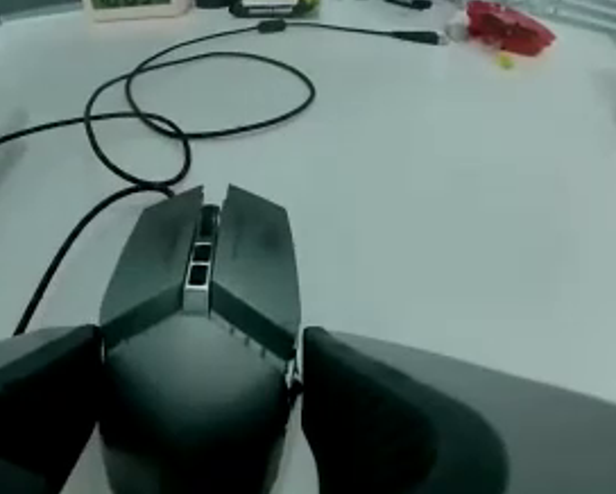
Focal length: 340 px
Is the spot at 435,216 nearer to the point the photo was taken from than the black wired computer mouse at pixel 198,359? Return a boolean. False
